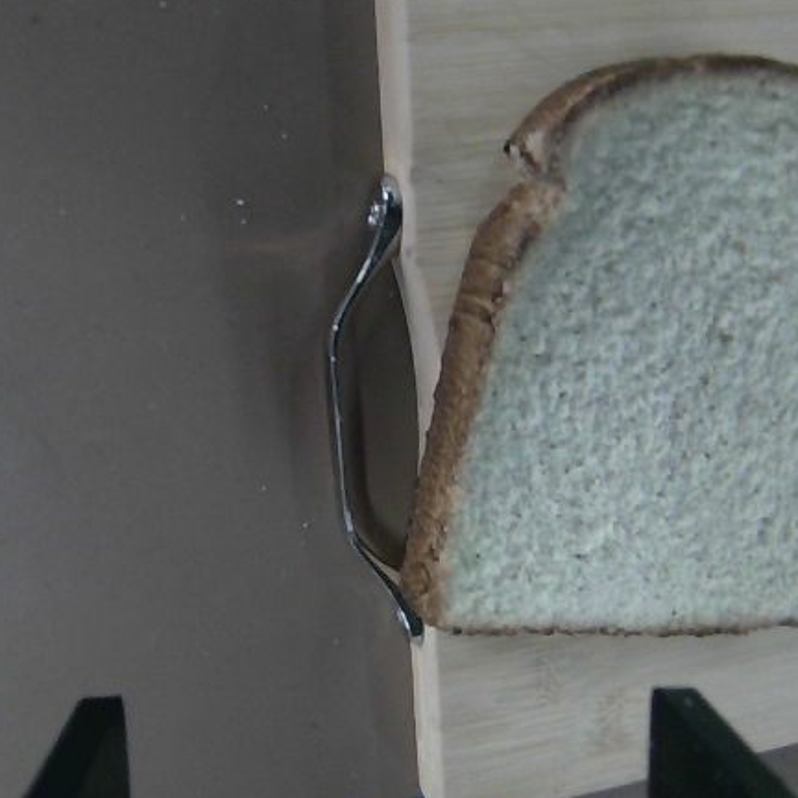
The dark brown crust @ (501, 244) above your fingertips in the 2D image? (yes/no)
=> yes
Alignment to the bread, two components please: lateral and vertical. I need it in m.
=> right: 0.067 m, up: 0.070 m
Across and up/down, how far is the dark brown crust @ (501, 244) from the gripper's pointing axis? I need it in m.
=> right: 0.026 m, up: 0.088 m
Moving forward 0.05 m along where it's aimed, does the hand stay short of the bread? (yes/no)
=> no
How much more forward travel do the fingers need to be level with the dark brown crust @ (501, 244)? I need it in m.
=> 0.029 m
